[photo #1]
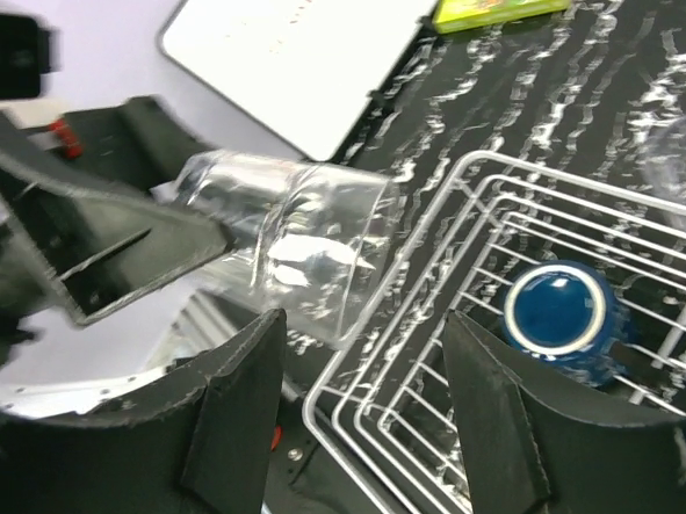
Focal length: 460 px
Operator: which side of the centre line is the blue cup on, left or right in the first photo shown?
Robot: Right
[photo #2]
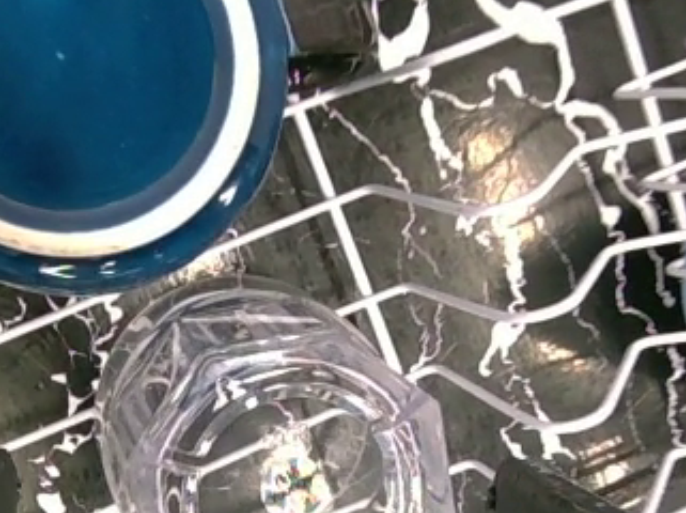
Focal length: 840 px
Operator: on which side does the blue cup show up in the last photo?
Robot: Left
